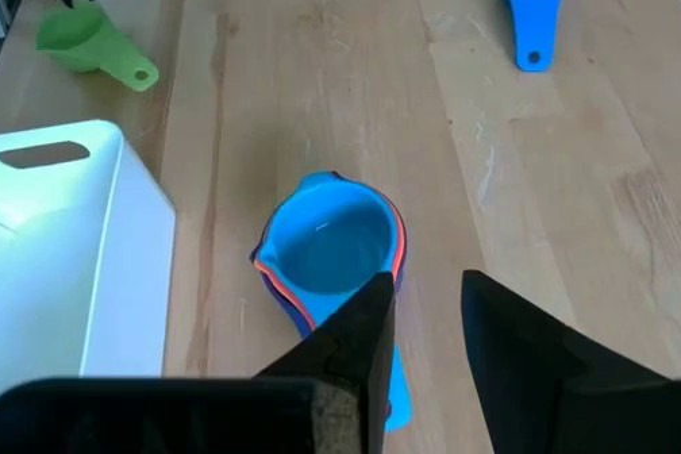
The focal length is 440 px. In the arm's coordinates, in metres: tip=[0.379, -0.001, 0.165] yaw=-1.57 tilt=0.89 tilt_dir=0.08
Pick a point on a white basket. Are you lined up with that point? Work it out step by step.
White basket: at (30, 239)
Spot straight below the gripper: (428, 391)
Error right in the image ≈ -0.292 m
Error up in the image ≈ 0.106 m
Image right, in the arm's axes = (cos(yaw), sin(yaw)) = (cos(-1.57), sin(-1.57)) = (0.001, -1.000)
Image up, in the arm's axes = (-sin(yaw), cos(yaw)) = (1.000, 0.001)
Move = error right · image right + error up · image up = -0.292 · (0.001, -1.000) + 0.106 · (1.000, 0.001) = (0.106, 0.292) m
New position = tip + move = (0.379, -0.001) + (0.106, 0.292) = (0.485, 0.291) m
Length of the move = √(0.106² + 0.292²) = 0.311 m
Lined up (within 0.02 m)? 0.311 ≥ 0.02, so no
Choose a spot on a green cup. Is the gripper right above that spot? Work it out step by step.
Green cup: at (85, 41)
Spot straight below the gripper: (428, 391)
Error right in the image ≈ -0.292 m
Error up in the image ≈ 0.289 m
Image right, in the arm's axes = (cos(yaw), sin(yaw)) = (cos(-1.57), sin(-1.57)) = (0.001, -1.000)
Image up, in the arm's axes = (-sin(yaw), cos(yaw)) = (1.000, 0.001)
Move = error right · image right + error up · image up = -0.292 · (0.001, -1.000) + 0.289 · (1.000, 0.001) = (0.289, 0.292) m
New position = tip + move = (0.379, -0.001) + (0.289, 0.292) = (0.668, 0.291) m
Length of the move = √(0.289² + 0.292²) = 0.411 m
Lined up (within 0.02 m)? 0.411 ≥ 0.02, so no
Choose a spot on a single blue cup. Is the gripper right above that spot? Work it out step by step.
Single blue cup: at (530, 2)
Spot straight below the gripper: (428, 391)
Error right in the image ≈ 0.103 m
Error up in the image ≈ 0.311 m
Image right, in the arm's axes = (cos(yaw), sin(yaw)) = (cos(-1.57), sin(-1.57)) = (0.001, -1.000)
Image up, in the arm's axes = (-sin(yaw), cos(yaw)) = (1.000, 0.001)
Move = error right · image right + error up · image up = 0.103 · (0.001, -1.000) + 0.311 · (1.000, 0.001) = (0.311, -0.103) m
New position = tip + move = (0.379, -0.001) + (0.311, -0.103) = (0.690, -0.104) m
Length of the move = √(0.311² + (-0.103)²) = 0.328 m
Lined up (within 0.02 m)? 0.328 ≥ 0.02, so no
